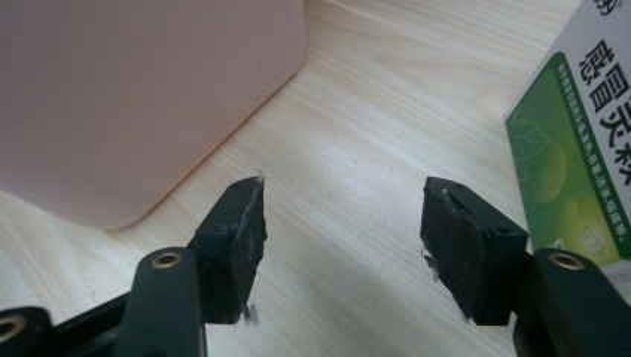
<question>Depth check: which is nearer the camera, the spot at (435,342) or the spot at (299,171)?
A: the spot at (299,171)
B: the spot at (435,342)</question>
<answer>B: the spot at (435,342)</answer>
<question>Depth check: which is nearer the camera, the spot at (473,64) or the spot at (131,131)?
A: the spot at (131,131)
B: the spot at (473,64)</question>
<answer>A: the spot at (131,131)</answer>
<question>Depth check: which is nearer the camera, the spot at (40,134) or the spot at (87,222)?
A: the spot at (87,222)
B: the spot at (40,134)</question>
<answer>B: the spot at (40,134)</answer>
